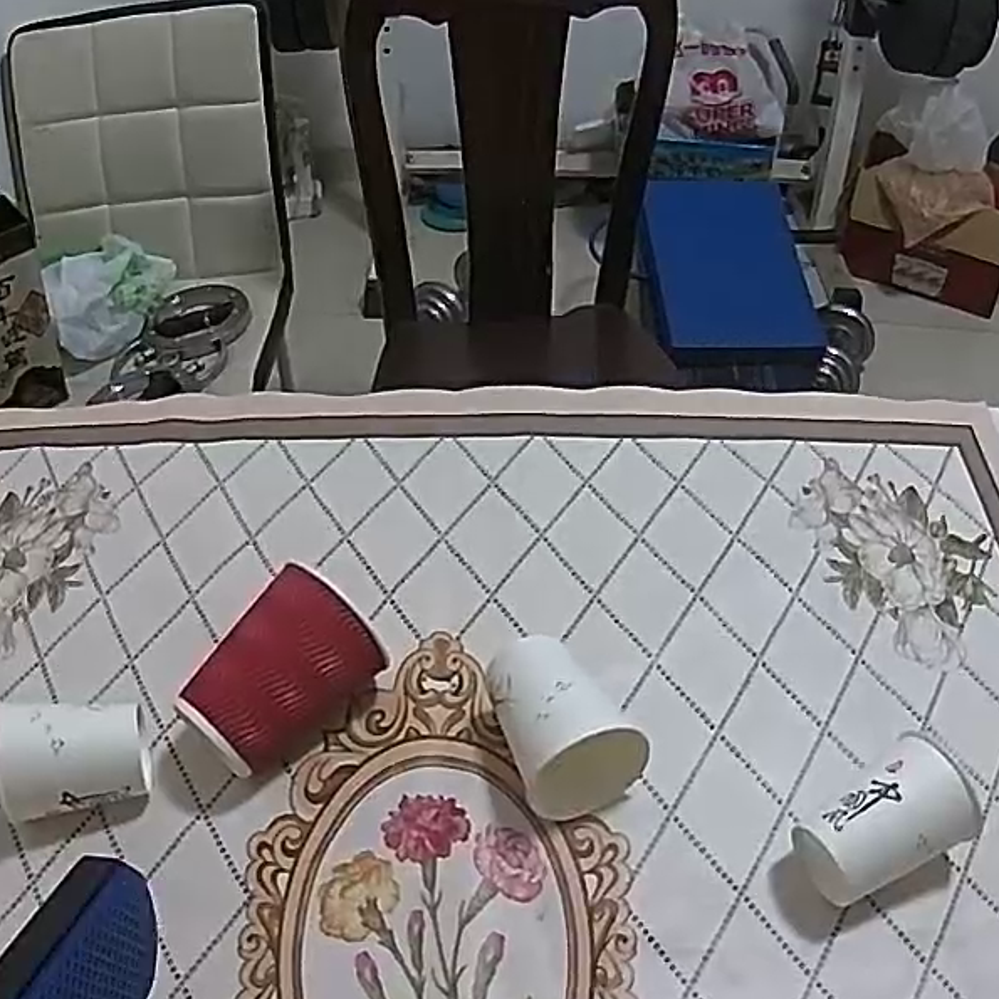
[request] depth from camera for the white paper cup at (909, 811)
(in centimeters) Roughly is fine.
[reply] It's about 53 centimeters away.
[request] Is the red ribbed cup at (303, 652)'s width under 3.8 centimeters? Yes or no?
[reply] No.
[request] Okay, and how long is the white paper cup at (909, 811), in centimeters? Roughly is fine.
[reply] 10 centimeters end to end.
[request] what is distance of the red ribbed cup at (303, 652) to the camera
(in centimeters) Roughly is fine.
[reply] About 57 centimeters from the camera.
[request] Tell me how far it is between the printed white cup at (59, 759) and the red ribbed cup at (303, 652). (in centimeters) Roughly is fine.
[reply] The distance is about 16 centimeters.
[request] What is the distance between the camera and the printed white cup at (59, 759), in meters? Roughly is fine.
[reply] Around 0.52 meters.
